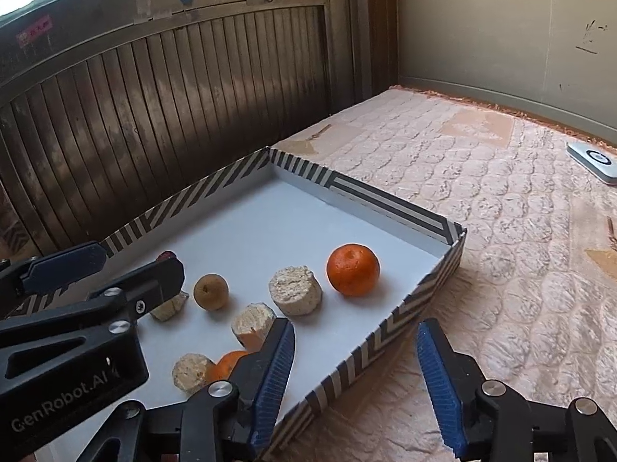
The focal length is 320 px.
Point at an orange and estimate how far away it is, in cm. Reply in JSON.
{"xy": [352, 267], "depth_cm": 19.8}
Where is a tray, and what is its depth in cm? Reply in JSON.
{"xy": [271, 210], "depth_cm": 29.3}
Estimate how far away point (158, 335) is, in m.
0.193
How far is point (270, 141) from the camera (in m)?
0.565
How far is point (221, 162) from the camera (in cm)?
48.8
